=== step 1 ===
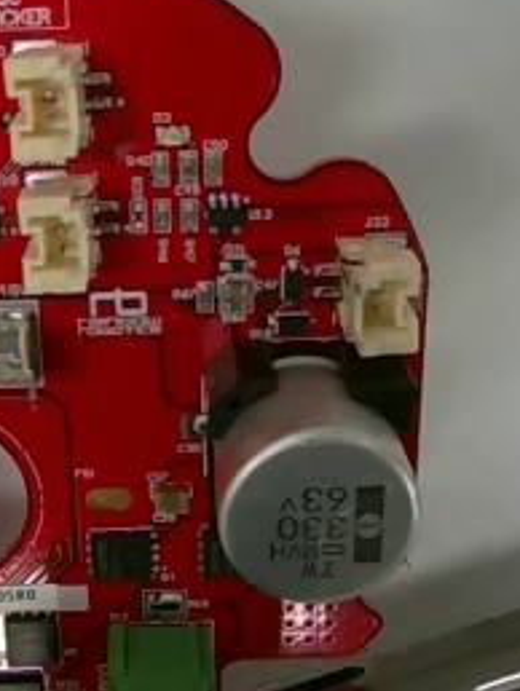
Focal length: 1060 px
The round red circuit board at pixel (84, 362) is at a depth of 4 inches.
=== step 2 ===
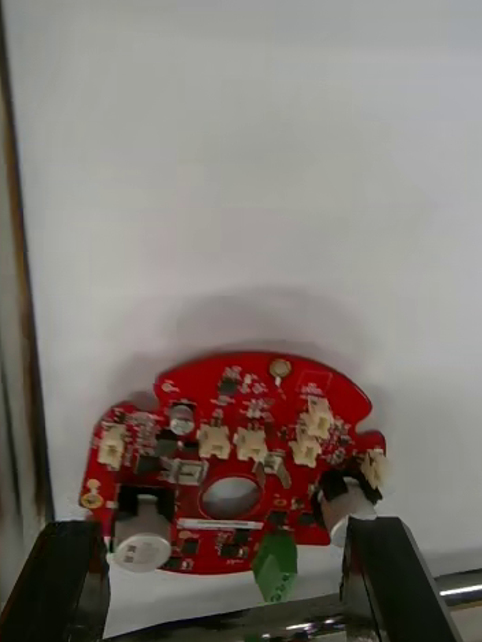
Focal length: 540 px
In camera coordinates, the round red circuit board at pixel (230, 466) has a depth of 6 inches.
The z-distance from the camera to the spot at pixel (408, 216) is 6 inches.
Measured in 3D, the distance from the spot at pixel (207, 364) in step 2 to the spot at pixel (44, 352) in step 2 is 2 inches.
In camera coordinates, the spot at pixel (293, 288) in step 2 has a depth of 6 inches.
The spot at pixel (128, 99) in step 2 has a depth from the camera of 5 inches.
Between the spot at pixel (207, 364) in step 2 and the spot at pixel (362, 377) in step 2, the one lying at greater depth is the spot at pixel (362, 377) in step 2.
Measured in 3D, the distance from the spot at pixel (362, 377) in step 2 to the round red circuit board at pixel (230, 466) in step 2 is 2 inches.
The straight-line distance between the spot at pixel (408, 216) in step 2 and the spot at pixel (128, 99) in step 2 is 3 inches.
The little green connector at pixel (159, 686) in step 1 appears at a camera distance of 4 inches.
